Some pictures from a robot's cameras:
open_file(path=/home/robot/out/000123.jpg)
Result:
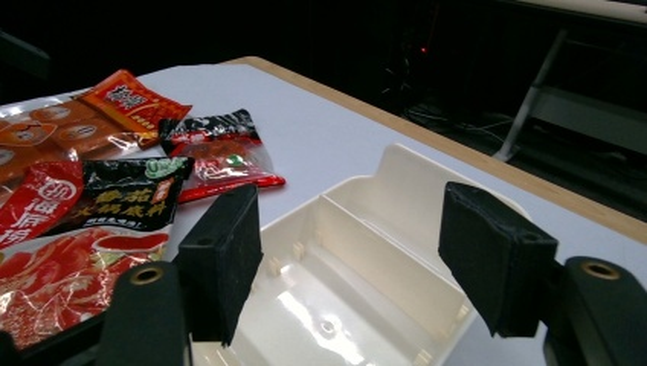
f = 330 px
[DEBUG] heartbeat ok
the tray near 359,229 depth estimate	0.25 m.
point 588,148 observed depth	1.80 m.
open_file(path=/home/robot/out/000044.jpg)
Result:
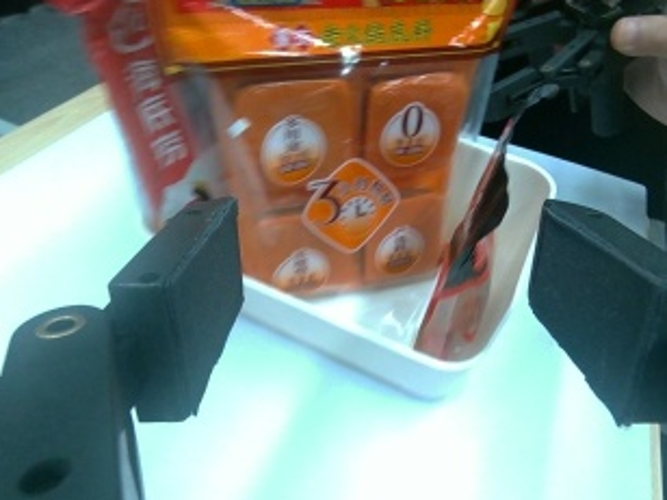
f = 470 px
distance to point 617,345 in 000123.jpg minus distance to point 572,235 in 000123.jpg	-0.29 m.
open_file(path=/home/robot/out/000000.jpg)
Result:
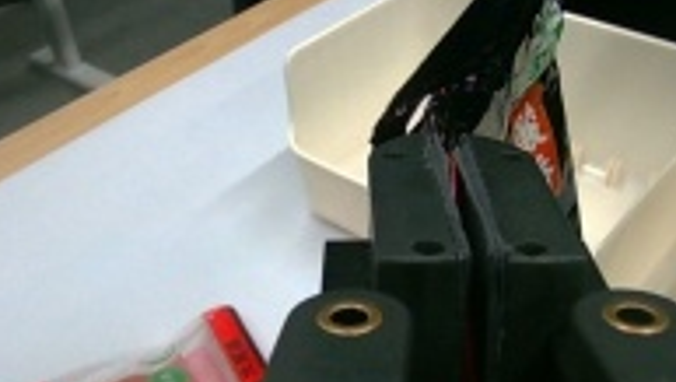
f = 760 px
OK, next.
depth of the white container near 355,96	0.44 m.
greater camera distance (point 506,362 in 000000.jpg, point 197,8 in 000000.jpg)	Point 197,8 in 000000.jpg.
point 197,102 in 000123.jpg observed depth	0.50 m.
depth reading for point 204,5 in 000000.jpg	2.28 m.
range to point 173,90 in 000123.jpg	0.53 m.
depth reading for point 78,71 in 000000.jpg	1.95 m.
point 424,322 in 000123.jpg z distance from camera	0.23 m.
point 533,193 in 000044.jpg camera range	0.29 m.
